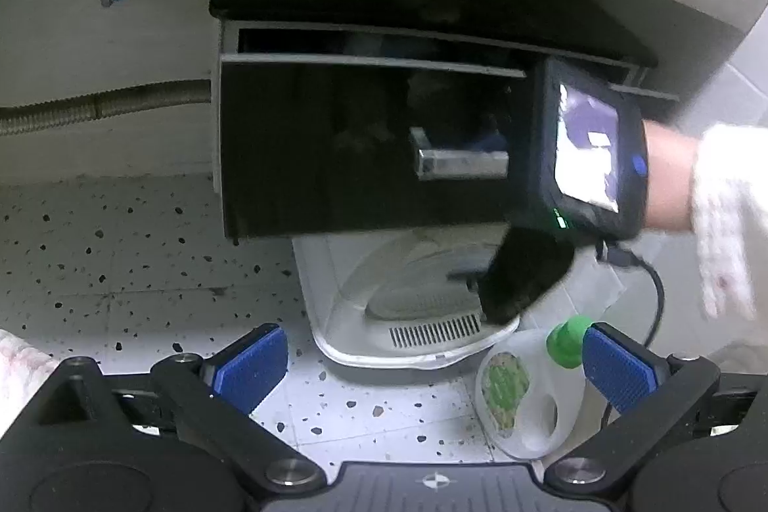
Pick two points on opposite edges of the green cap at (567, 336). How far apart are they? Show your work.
Physical size ~ 6.8 cm
Edges: (560, 366), (573, 316)
Apparent size = sqrt((573 - 560)**2 + (366 - 316)**2) = 52 px
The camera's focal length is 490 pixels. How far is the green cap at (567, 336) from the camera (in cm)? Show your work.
Depth = focal length * physical size / apparent size = 490 * 6.8 / 52 = 64.1 cm
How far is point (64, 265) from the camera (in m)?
0.75
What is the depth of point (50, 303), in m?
0.69
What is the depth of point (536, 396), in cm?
64.6
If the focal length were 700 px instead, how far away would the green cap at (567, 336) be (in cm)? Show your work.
Depth = focal length * physical size / apparent size = 700 * 6.8 / 52 = 91.5 cm
